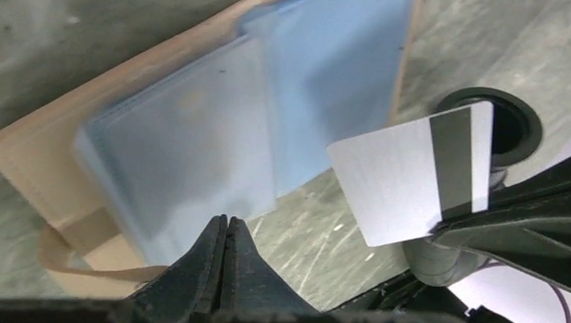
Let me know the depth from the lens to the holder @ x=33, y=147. 107 millimeters
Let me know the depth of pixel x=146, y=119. 122 millimeters
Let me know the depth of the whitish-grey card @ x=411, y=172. 170 millimeters
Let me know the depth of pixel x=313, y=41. 152 millimeters
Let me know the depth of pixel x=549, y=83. 394 millimeters
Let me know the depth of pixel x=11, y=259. 133 millimeters
